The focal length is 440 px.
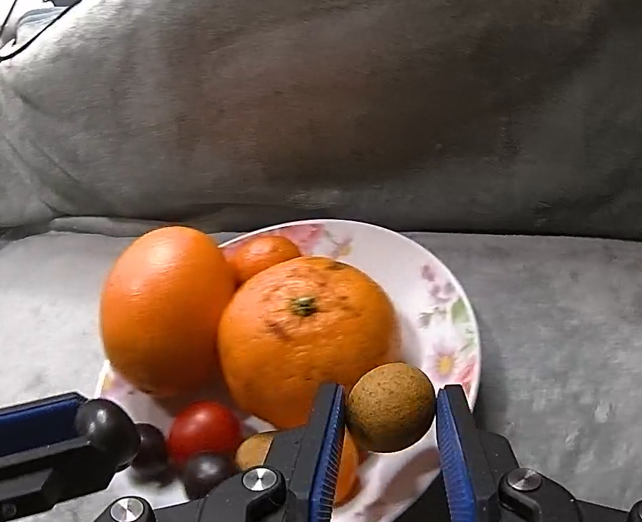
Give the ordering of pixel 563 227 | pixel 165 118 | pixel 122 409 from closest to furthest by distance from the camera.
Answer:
pixel 122 409 < pixel 563 227 < pixel 165 118

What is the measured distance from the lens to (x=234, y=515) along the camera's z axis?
0.069 meters

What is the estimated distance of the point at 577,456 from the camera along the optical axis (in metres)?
0.137

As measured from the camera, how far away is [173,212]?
0.337 metres

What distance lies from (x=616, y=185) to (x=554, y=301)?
2.92 inches

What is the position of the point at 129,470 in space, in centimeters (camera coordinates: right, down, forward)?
(-8.7, 8.8, 16.3)

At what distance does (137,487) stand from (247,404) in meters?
0.065

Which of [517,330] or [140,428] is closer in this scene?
[140,428]

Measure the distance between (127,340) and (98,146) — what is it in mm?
205

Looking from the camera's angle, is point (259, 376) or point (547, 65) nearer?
point (259, 376)

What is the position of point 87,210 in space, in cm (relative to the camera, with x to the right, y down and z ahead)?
(-23.2, -5.2, 38.9)

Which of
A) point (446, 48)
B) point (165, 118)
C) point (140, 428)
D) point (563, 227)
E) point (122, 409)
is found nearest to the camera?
point (122, 409)

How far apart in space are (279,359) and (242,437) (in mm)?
52

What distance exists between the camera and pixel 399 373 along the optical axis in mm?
120

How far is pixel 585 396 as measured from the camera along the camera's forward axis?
0.507 feet

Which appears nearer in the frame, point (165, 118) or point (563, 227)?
point (563, 227)

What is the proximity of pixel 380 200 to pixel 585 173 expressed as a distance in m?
0.120

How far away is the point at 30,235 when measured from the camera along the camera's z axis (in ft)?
1.454

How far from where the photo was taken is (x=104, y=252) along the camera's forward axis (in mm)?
356

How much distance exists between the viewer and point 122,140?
0.287 metres

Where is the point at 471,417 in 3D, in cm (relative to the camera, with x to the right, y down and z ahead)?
(3.6, 3.9, 9.9)

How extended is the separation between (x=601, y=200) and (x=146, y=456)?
25.6 centimetres

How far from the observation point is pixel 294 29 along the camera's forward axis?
200 millimetres
